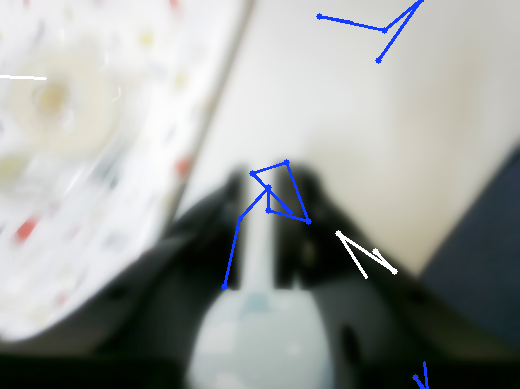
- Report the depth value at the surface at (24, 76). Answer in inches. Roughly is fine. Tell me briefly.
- About 8 inches.
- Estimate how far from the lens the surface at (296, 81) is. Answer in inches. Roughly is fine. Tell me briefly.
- 7 inches.
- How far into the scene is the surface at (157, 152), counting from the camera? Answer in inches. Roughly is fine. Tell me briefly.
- Close to 7 inches.
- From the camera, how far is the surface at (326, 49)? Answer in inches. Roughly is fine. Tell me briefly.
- The surface at (326, 49) sits about 7 inches away.
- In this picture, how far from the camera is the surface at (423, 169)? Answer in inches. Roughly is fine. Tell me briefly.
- Roughly 7 inches.
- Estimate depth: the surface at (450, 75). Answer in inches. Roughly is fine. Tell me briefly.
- I'd estimate 7 inches.
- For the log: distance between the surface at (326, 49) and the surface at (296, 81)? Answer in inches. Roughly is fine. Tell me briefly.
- It's about 1 inch.
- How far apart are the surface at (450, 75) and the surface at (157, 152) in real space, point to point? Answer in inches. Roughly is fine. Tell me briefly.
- approx 7 inches
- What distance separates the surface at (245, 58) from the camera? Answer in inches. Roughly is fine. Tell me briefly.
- About 7 inches.
